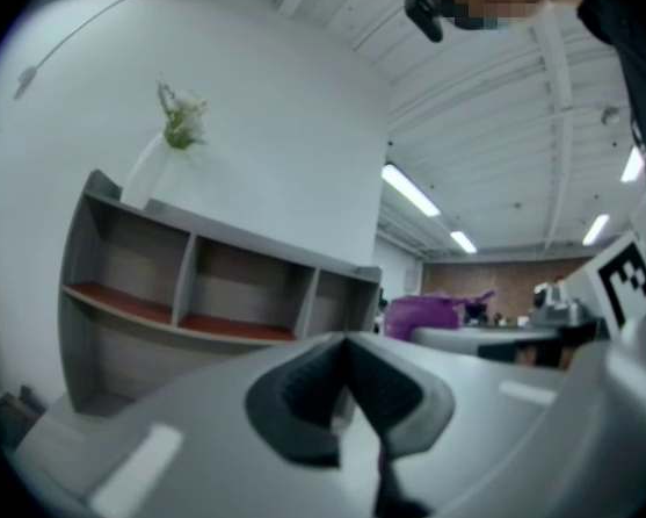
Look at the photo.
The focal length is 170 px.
Of point <370, 225> and point <238, 350>, which sits deeper in the scene? Format: JSON
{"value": "point <370, 225>"}
Of point <282, 290> and point <429, 317>, which sits deeper in the scene? Format: JSON
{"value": "point <282, 290>"}
Of point <418, 250> and point <421, 359>, which sits deeper in the scene? Format: JSON
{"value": "point <418, 250>"}
Give the depth of point <480, 136> relative to the camera. Use m. Format: JSON
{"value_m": 1.072}
how far between point <480, 136> and point <429, 317>
Use m. Format: JSON
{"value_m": 2.131}
